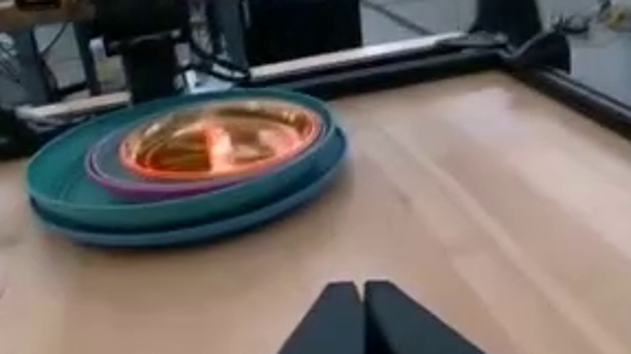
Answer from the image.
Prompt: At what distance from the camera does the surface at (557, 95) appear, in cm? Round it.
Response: Around 67 centimeters

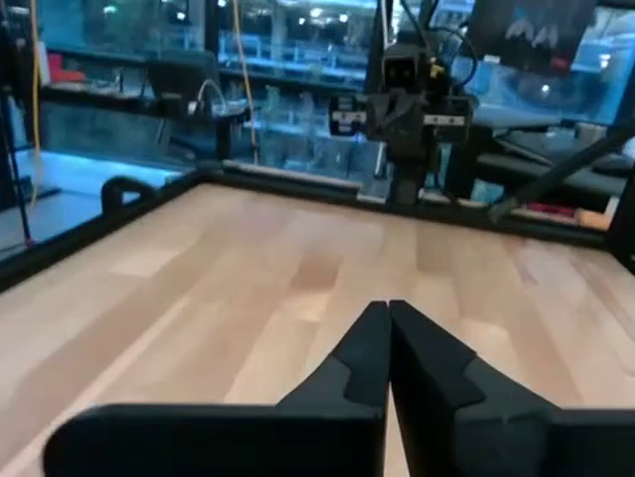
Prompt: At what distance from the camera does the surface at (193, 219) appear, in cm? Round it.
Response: Around 62 centimeters

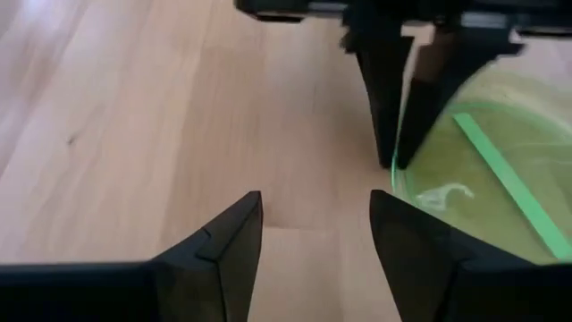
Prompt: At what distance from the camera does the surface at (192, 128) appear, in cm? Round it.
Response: Around 18 centimeters

